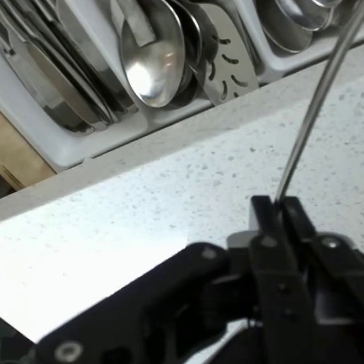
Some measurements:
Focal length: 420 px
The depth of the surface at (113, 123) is 44.1 cm.
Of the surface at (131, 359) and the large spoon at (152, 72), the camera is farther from the large spoon at (152, 72).
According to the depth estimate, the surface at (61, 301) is 39.5 cm from the camera.
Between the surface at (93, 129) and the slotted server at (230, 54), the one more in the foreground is the slotted server at (230, 54).
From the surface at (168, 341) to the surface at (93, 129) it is 37.0 cm.
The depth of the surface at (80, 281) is 37.0 cm.
